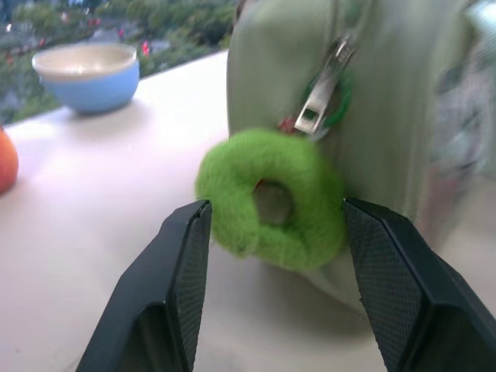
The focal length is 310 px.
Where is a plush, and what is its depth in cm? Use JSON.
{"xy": [256, 155], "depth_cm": 11.1}
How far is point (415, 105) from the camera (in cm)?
8.9
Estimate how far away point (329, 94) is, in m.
0.11
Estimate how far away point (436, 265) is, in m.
0.06
